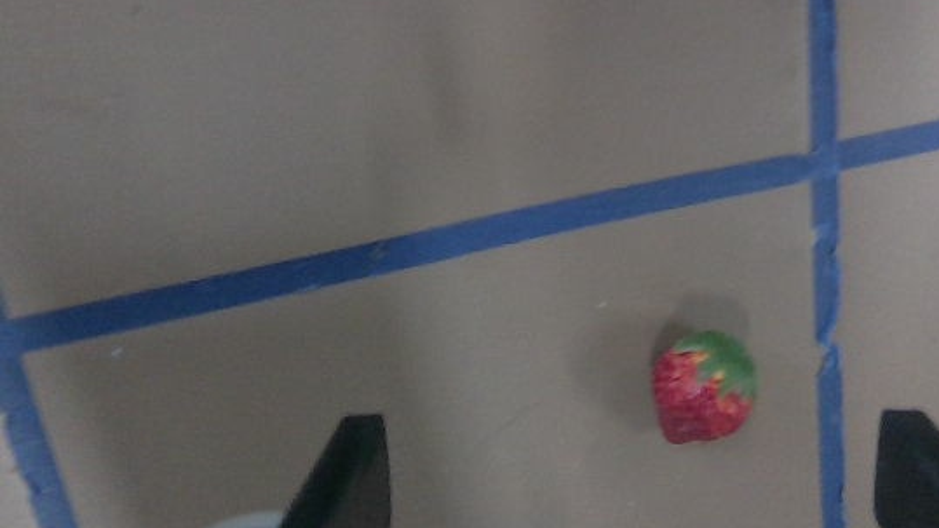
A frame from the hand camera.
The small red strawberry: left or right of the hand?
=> For alignment with the small red strawberry, the direction of travel is right.
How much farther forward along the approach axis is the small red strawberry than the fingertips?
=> Along where the gripper points, the separation between its tips and the small red strawberry is 7.6 centimetres.
